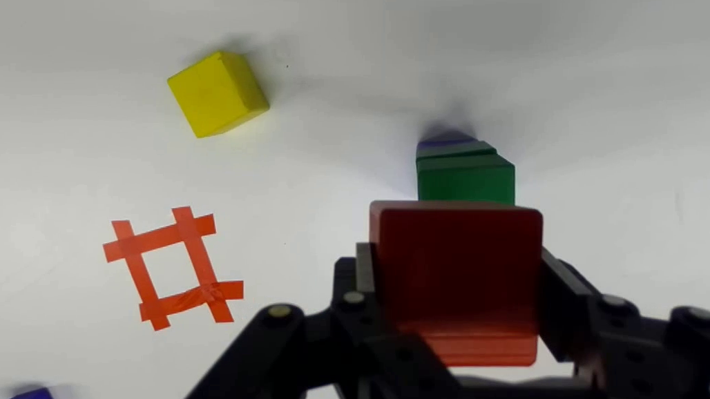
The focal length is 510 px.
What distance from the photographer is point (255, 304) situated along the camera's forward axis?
0.459 meters

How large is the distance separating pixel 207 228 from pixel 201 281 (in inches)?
2.06

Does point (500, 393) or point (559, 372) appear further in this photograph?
point (559, 372)

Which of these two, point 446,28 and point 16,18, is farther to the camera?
point 16,18

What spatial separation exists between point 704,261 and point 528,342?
33.3 centimetres

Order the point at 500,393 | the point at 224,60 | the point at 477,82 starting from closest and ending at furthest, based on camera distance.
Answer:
the point at 500,393, the point at 224,60, the point at 477,82

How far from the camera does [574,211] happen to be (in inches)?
15.84

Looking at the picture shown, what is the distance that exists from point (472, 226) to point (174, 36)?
0.349 metres

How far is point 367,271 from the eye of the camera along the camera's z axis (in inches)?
5.69

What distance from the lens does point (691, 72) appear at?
1.210 feet

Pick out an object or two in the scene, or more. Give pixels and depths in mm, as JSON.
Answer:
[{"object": "block", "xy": [456, 270], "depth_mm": 152}]

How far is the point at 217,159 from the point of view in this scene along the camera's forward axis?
43.4cm

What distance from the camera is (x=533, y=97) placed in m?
0.388

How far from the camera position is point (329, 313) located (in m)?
0.127

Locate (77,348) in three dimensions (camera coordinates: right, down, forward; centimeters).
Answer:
(-27.2, 14.6, 49.6)

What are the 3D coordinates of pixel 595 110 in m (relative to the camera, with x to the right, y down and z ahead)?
(0.182, -0.067, 0.384)

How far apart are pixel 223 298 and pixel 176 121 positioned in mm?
162

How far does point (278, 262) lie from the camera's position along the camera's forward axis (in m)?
0.447
